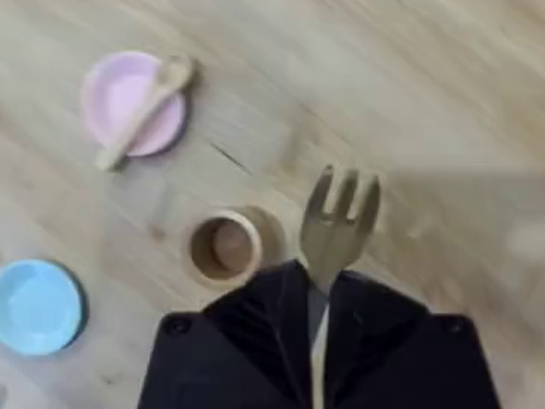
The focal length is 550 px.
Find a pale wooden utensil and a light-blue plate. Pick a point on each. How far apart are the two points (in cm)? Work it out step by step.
Pale wooden utensil: at (177, 68), depth: about 41.0 cm
Light-blue plate: at (33, 300), depth: about 44.8 cm
Gap across the image: about 21.8 cm
Depth gap = 44.8 - 41.0 = 3.8 cm
Distance = sqrt(gap across the image^2 + depth gap^2) = sqrt(21.8^2 + 3.8^2) = 22.1 cm
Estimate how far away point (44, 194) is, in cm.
44.5
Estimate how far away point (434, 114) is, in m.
0.414
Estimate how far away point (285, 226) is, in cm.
43.0
